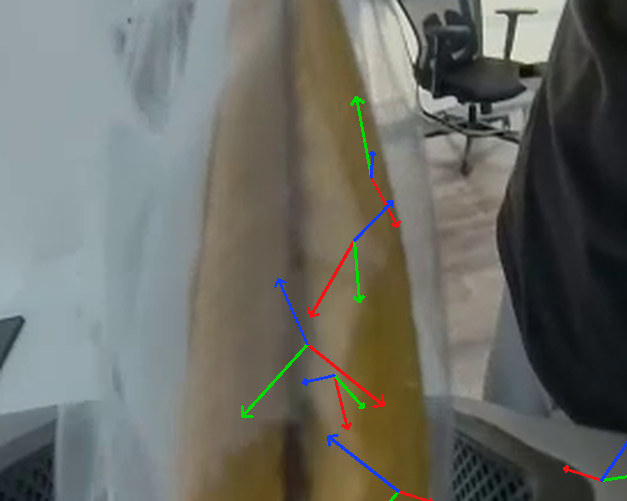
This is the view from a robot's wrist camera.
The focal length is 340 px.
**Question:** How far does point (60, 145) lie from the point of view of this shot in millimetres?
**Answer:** The z-distance from the camera to point (60, 145) is 678 mm.

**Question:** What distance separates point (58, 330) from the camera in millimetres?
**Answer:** Point (58, 330) appears at a camera distance of 391 mm.

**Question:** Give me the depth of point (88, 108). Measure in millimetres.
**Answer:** Looking through the camera, point (88, 108) is about 826 mm away.

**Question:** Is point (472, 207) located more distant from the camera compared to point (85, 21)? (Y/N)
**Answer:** Y

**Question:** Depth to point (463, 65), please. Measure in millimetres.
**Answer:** In camera coordinates, point (463, 65) has a depth of 1786 mm.

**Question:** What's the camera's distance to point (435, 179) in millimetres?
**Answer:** Relative to the camera, point (435, 179) sits at a depth of 1860 mm.

